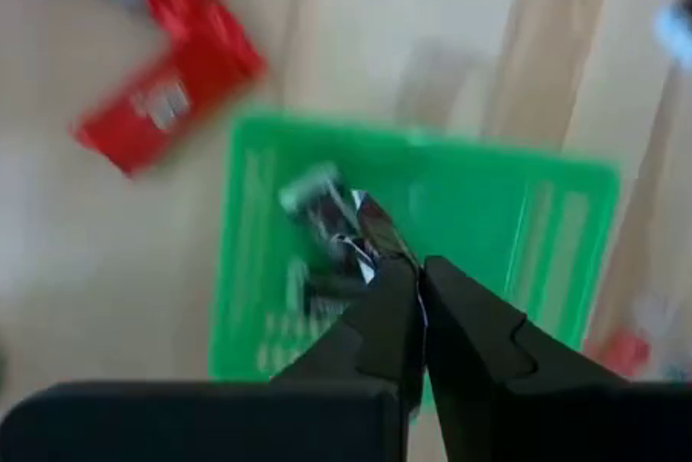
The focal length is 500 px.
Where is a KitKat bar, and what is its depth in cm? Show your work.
Pixel: (174, 93)
Edge pixels: (105, 156), (242, 31)
Size in the image = sqrt((242 - 105)^2 + (156 - 31)^2) = 185 px
Actual size ≈ 8.1 cm
Depth = focal length * actual size / size in the image = 500 * 8.1 / 185 = 21.9 cm
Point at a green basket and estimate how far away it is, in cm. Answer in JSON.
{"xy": [502, 208], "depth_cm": 25.2}
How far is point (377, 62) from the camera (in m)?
0.235
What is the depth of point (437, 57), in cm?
23.7
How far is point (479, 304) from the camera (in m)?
0.080
